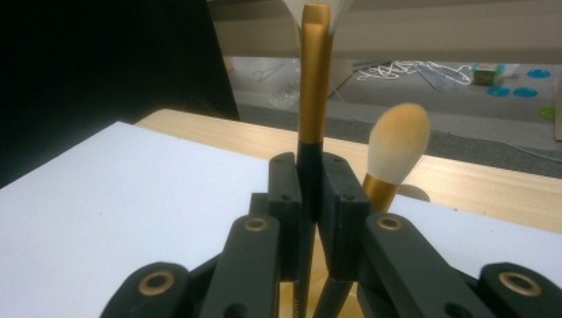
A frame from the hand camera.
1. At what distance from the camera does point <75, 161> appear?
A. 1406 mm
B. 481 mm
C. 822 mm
B
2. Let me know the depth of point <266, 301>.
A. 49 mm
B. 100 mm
A
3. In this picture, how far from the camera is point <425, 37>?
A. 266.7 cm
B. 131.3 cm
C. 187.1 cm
B
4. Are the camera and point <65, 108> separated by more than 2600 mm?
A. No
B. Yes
A
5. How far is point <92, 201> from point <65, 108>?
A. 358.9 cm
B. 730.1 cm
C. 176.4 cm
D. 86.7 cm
D
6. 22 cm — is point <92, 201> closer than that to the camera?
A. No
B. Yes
A
